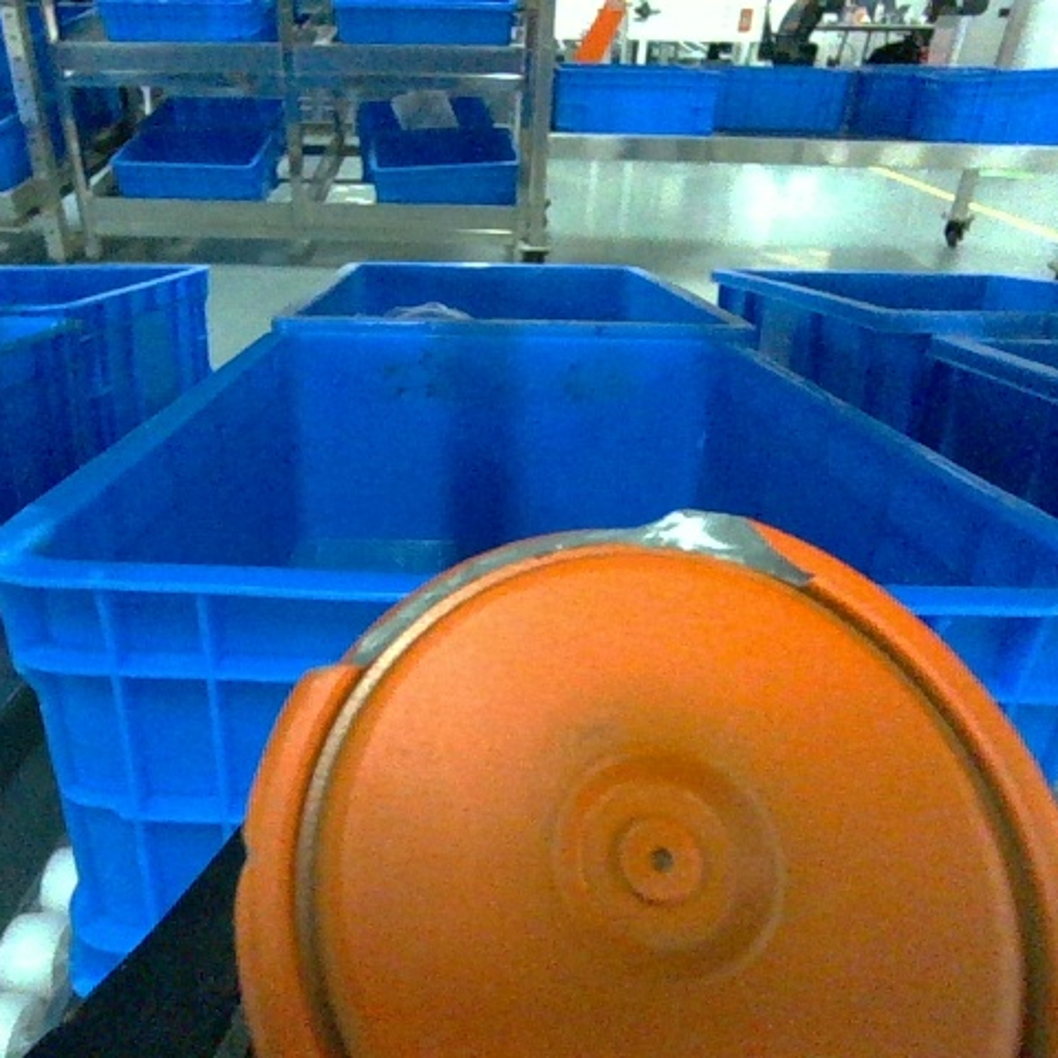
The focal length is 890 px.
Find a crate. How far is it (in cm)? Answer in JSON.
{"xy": [851, 331], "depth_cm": 70.6}
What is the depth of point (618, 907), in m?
0.072
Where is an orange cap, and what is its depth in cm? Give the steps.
Location: (651, 792)
Opposite edges: (256, 785), (1043, 785)
Apparent size = 1043 − 256 = 787 px
Actual size ≈ 6.4 cm
Depth = focal length × actual size / apparent size = 890 × 6.4 / 787 = 7.2 cm
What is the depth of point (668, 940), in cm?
7.1
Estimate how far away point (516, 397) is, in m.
0.627
